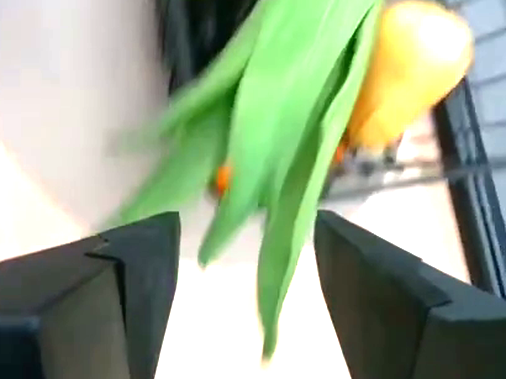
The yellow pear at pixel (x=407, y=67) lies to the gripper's right.
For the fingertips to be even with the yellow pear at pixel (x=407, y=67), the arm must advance 16.4 centimeters.
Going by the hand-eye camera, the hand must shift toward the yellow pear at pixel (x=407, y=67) up.
